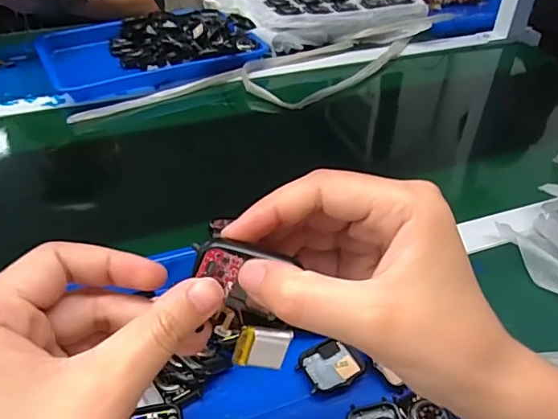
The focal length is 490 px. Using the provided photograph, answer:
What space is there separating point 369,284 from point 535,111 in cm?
116.7

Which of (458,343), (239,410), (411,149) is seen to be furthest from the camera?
(411,149)

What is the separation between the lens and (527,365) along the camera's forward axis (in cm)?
18.9

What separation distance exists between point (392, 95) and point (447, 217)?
168.1 centimetres

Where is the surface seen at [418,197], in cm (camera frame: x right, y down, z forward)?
(5.3, -0.5, 18.8)

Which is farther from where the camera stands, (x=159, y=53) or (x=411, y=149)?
(x=411, y=149)

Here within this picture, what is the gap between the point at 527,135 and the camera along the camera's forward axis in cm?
120.7

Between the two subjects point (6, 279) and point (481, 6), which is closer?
point (6, 279)

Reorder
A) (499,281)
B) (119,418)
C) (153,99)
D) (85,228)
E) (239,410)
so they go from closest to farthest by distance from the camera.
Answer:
(119,418) → (239,410) → (499,281) → (153,99) → (85,228)

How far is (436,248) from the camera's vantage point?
183mm

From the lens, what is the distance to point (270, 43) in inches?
31.05

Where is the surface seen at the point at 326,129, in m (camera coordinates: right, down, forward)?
(0.217, -0.370, 2.274)

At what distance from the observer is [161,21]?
2.748 feet

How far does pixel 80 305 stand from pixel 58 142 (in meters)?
0.757

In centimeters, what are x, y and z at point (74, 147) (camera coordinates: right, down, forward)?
(-43.6, -13.2, 106.9)

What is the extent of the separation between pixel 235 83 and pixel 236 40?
85 millimetres

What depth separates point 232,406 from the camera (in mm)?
347

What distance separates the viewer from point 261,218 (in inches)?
7.48

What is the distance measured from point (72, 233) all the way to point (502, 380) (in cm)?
103.4

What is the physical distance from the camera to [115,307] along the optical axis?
19.5 centimetres

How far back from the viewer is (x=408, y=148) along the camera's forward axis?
6.256ft

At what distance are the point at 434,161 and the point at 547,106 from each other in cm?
75.5

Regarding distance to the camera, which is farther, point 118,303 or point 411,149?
point 411,149
